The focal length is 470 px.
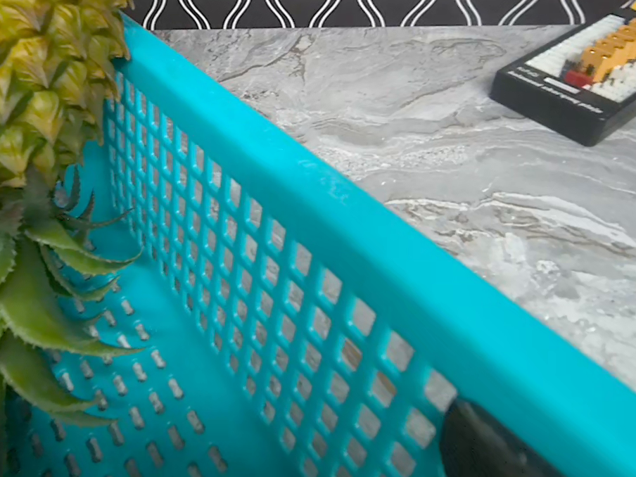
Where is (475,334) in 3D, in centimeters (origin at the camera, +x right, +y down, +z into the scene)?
(2.9, 1.6, 10.3)

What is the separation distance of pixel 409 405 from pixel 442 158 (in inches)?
7.81

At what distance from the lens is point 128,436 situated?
17.9cm

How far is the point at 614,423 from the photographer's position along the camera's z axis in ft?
0.309

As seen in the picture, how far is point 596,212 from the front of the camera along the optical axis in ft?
0.903

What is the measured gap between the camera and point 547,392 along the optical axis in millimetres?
97

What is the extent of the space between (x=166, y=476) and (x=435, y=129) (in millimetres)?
240

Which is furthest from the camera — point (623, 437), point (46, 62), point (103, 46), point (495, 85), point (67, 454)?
point (495, 85)

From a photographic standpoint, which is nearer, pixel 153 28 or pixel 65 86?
pixel 65 86

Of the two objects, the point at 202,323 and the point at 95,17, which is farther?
the point at 202,323

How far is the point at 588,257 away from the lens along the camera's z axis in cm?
25.6

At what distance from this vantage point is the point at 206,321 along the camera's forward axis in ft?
0.657

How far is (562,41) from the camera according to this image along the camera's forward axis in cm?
36.2

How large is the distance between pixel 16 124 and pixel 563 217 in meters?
0.258

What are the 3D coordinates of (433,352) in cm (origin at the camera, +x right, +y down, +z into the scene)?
(2.3, 2.1, 11.1)

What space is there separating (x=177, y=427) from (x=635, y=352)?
0.184 metres

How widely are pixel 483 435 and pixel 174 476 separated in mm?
121

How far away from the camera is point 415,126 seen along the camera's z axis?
31.8 centimetres

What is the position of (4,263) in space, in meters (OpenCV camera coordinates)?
(-0.095, 0.008, 0.130)

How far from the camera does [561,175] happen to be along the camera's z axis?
292mm

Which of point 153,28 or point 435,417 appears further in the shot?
point 153,28

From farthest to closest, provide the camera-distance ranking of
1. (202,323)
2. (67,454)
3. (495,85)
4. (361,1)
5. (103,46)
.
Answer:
(361,1) > (495,85) > (202,323) > (67,454) > (103,46)

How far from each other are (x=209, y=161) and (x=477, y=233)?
6.24 inches
